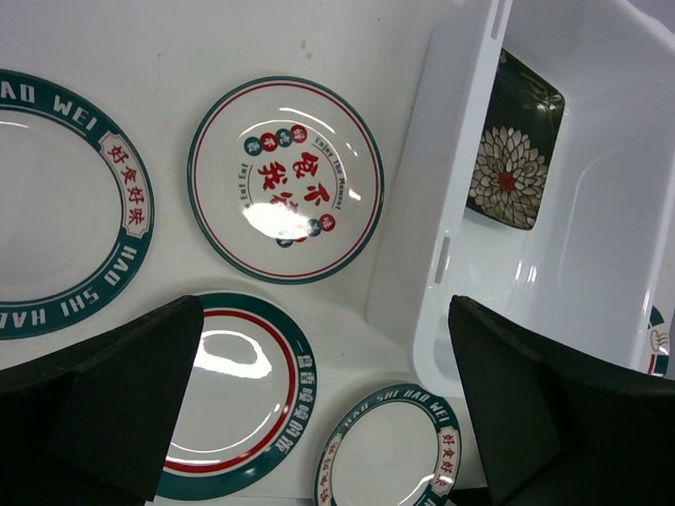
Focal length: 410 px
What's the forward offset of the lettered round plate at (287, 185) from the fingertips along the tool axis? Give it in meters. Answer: Roughly 0.234 m.
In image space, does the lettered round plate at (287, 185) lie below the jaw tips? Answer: No.
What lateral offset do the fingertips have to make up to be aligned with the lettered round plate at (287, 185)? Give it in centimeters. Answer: Left by 4.7 cm.
